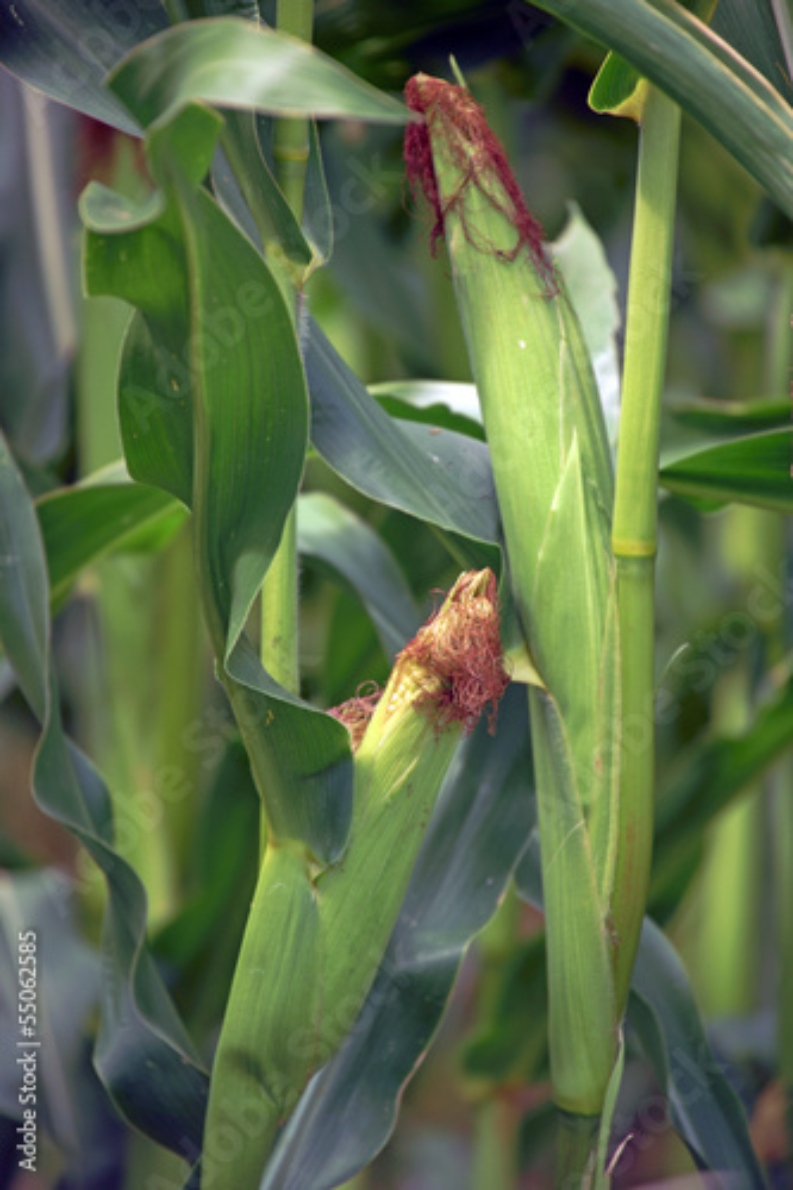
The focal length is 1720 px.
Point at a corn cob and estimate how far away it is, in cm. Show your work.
Position in the image: (541, 548)
Edge pixels: (463, 91), (598, 1112)
Size in the image = √((598 − 463)² + (1112 − 91)²) = 1030 px
Real size ≈ 30.0 cm
Distance from the camera = focal length × real size ÷ size in the image = 1720 × 30.0 ÷ 1030 = 50.1 cm
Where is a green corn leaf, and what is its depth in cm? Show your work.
Position in the image: (232, 415)
Edge pixels: (153, 136), (317, 850)
Size in the image = √((317 − 153)² + (850 − 136)²) = 733 px
Real size ≈ 18.7 cm
Distance from the camera = focal length × real size ÷ size in the image = 1720 × 18.7 ÷ 733 = 43.9 cm
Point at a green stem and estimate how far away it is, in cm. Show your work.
Position in the image: (641, 508)
Edge pixels: (620, 1007), (656, 94)
Size in the image = √((656 − 620)² + (1007 − 94)²) = 914 px
Real size ≈ 26.5 cm
Distance from the camera = focal length × real size ÷ size in the image = 1720 × 26.5 ÷ 914 = 49.9 cm
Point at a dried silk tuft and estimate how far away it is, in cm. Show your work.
Position in the image: (472, 167)
Edge pixels: (410, 79), (551, 291)
Size in the image = √((551 − 410)² + (291 − 79)²) = 255 px
Real size ≈ 7.5 cm
Distance from the camera = focal length × real size ÷ size in the image = 1720 × 7.5 ÷ 255 = 50.6 cm
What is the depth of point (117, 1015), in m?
0.562
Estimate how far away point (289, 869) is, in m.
0.476
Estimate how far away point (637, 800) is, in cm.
50.0
